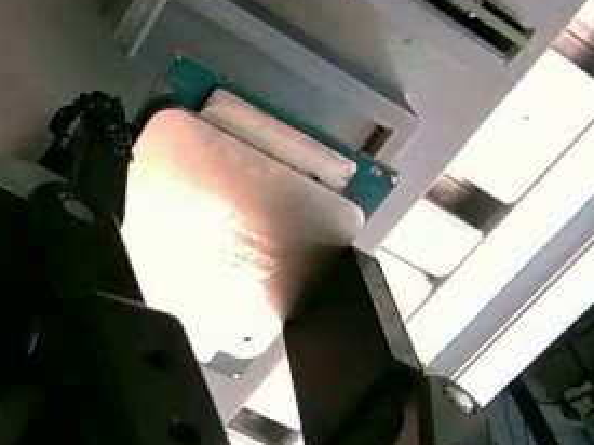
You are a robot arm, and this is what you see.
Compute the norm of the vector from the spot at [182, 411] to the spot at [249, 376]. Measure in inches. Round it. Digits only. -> 5
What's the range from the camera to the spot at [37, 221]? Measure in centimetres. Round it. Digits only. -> 11
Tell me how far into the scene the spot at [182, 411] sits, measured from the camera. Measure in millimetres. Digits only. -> 83
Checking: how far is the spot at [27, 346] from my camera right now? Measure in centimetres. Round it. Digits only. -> 10
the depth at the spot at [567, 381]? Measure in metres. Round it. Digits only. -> 1.26
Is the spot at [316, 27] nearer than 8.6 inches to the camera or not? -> Yes.
